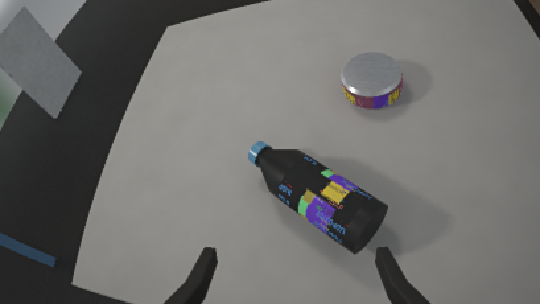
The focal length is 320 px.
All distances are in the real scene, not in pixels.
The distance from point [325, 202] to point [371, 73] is 199 mm.
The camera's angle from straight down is 37 deg.
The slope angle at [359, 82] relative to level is 1 deg.
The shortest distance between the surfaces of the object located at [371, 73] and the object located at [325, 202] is 106 mm.
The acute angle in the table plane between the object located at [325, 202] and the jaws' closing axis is 41 deg.
